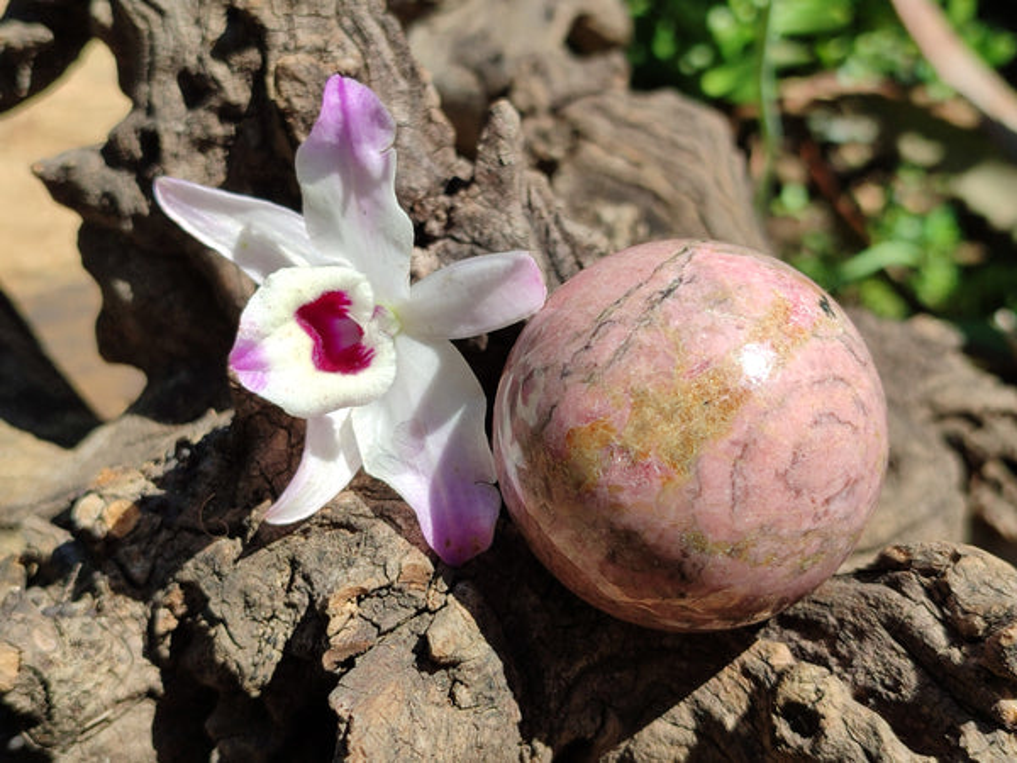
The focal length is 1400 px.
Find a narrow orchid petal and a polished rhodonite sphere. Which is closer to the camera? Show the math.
Narrow orchid petal: at (434, 448), depth ≈ 20.4 cm
Polished rhodonite sphere: at (690, 434), depth ≈ 18.2 cm
Comparison: 18.2 < 20.4
Answer: polished rhodonite sphere
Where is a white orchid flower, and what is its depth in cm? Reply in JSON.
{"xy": [365, 328], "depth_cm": 20.3}
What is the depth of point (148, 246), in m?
0.248
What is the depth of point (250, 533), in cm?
21.3
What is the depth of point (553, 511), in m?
0.190
